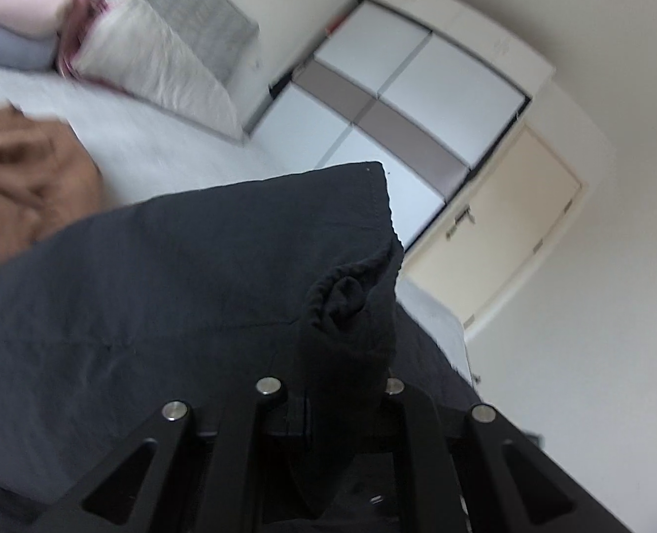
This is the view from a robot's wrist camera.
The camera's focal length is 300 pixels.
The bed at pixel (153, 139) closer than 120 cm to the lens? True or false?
True
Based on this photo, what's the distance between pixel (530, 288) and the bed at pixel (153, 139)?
2650 mm
